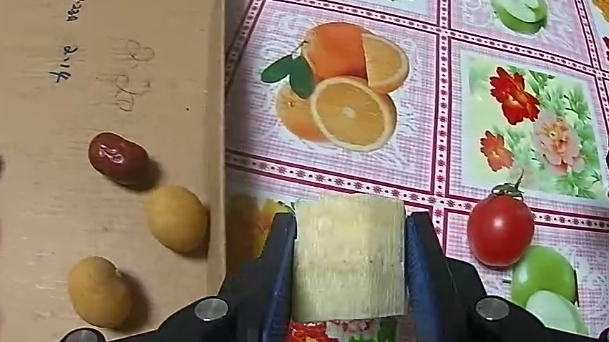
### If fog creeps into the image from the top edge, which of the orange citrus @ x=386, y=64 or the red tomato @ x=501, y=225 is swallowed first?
The orange citrus

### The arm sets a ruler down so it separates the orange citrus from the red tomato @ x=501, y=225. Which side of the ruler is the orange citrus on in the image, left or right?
Left

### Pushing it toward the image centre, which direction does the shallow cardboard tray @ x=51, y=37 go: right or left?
Right

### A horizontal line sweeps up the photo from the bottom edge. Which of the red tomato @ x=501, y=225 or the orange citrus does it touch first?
The red tomato

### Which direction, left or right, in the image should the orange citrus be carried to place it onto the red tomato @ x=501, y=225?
Right

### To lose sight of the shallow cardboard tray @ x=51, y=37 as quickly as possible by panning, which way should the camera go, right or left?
Right

